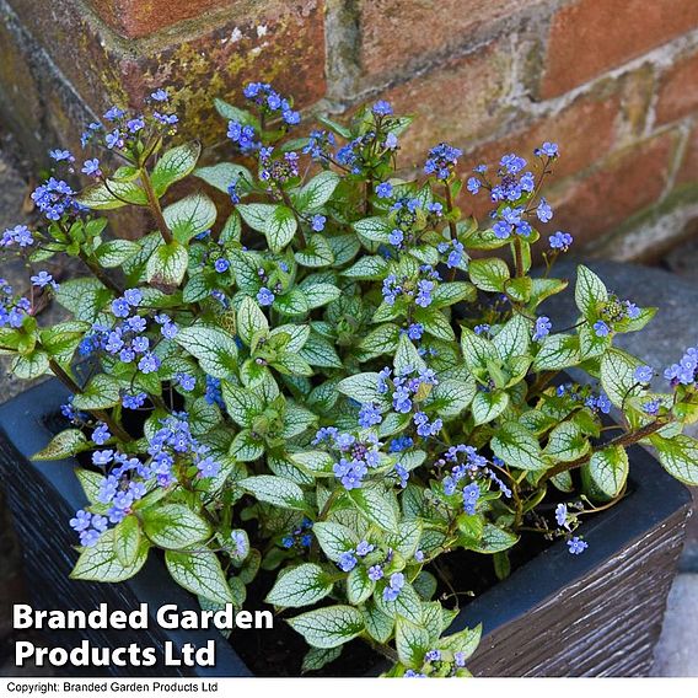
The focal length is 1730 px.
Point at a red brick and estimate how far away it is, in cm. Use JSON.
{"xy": [454, 101], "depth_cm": 141.9}
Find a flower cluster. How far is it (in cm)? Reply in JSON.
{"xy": [350, 454], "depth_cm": 108.0}
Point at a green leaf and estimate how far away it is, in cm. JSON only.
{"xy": [328, 626], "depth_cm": 110.9}
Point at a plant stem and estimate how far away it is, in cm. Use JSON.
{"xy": [607, 445], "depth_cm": 114.9}
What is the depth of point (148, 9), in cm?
120.8
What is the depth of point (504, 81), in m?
1.443
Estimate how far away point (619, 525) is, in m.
1.197
